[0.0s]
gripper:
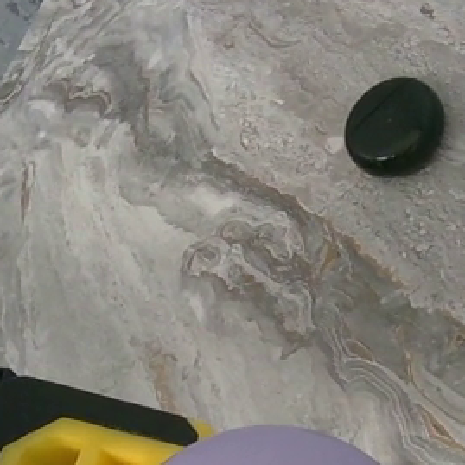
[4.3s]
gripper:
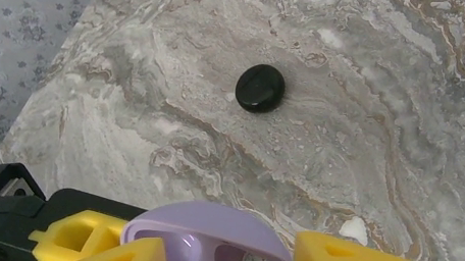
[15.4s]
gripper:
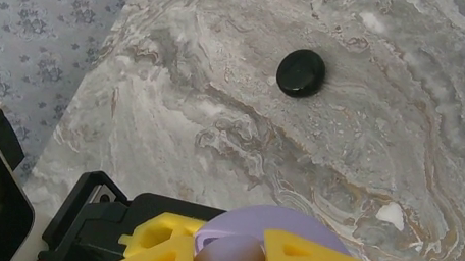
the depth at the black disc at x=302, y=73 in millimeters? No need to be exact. approximately 380 millimetres
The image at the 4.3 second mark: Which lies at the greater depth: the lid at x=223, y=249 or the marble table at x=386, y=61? the marble table
